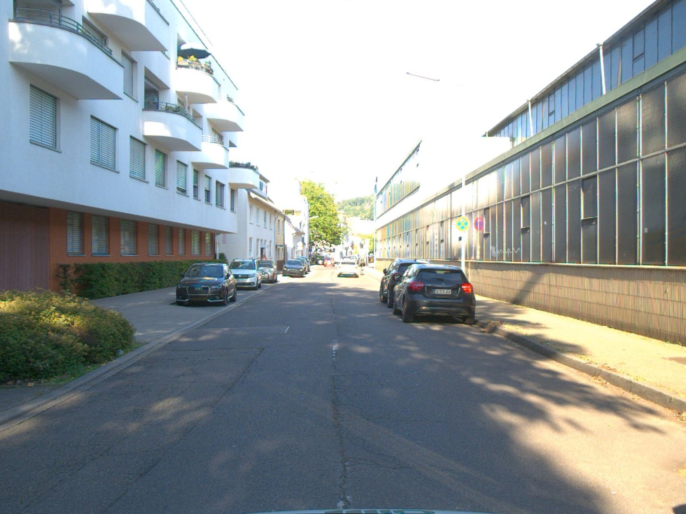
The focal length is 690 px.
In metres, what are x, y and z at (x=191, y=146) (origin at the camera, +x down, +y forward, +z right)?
(-4.81, 31.48, -6.88)

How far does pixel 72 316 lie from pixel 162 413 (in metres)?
4.59

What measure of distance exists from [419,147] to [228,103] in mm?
12624

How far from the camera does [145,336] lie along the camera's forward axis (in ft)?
46.1

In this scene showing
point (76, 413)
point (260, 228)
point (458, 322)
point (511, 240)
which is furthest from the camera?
point (260, 228)

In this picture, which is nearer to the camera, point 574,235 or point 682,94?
point 682,94

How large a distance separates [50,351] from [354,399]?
14.9 feet

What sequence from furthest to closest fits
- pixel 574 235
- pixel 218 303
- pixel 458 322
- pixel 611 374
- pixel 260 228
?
pixel 260 228 > pixel 218 303 > pixel 458 322 > pixel 574 235 > pixel 611 374

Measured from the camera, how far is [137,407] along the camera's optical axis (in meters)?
7.53

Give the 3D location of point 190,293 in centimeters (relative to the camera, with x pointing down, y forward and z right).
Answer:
(116, 2304, -508)

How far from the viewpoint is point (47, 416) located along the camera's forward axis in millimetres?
7208

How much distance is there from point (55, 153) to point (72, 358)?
1218 centimetres

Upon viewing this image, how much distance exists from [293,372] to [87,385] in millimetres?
2687

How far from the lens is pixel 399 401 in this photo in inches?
297

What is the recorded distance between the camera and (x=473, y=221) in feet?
92.3

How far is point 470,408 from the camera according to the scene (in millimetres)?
7235

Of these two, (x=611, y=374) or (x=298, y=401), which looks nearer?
(x=298, y=401)

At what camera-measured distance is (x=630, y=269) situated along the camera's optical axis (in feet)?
43.7

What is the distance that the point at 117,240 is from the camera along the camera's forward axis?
29.9m

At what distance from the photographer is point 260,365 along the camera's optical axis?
1010 cm

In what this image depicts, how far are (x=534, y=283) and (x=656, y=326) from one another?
23.7 feet

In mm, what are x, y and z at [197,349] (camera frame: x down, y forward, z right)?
(1540, 12055, -2522)

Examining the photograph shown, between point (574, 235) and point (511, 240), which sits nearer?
point (574, 235)
